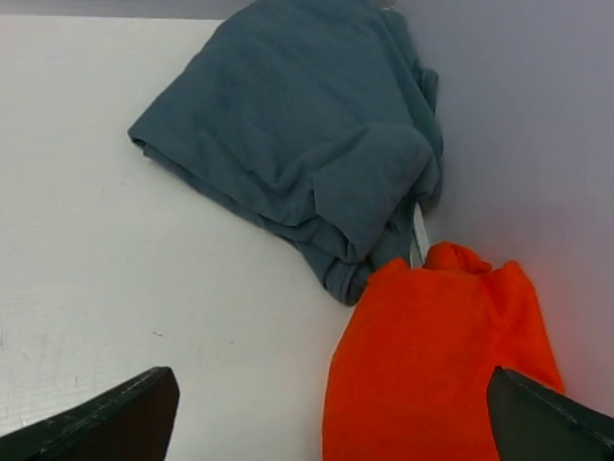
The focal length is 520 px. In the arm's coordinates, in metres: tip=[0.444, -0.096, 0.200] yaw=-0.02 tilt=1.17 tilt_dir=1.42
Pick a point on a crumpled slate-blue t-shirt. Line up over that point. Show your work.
Crumpled slate-blue t-shirt: at (295, 116)
Spot straight below the gripper: (239, 425)
Offset right in the image ≈ 0.024 m
Offset up in the image ≈ 0.212 m
Image right, in the arm's axes = (cos(yaw), sin(yaw)) = (cos(-0.02), sin(-0.02)) = (1.000, -0.020)
Image up, in the arm's axes = (-sin(yaw), cos(yaw)) = (0.020, 1.000)
Move = offset right × image right + offset up × image up = 0.024 × (1.000, -0.020) + 0.212 × (0.020, 1.000) = (0.028, 0.212) m
Goal = tip + move = (0.444, -0.096) + (0.028, 0.212) = (0.472, 0.116) m
Length of the move = √(0.028² + 0.212²) = 0.214 m
Lined up to begin with (within 0.02 m)? 0.214 ≥ 0.02, so no
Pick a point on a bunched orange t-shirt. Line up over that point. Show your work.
Bunched orange t-shirt: at (432, 375)
Spot straight below the gripper: (239, 425)
Offset right in the image ≈ 0.113 m
Offset up in the image ≈ 0.030 m
Image right, in the arm's axes = (cos(yaw), sin(yaw)) = (cos(-0.02), sin(-0.02)) = (1.000, -0.020)
Image up, in the arm's axes = (-sin(yaw), cos(yaw)) = (0.020, 1.000)
Move = offset right × image right + offset up × image up = 0.113 × (1.000, -0.020) + 0.030 × (0.020, 1.000) = (0.114, 0.028) m
Goal = tip + move = (0.444, -0.096) + (0.114, 0.028) = (0.558, -0.068) m
Length of the move = √(0.114² + 0.028²) = 0.117 m
Lined up to begin with (within 0.02 m)? 0.117 ≥ 0.02, so no
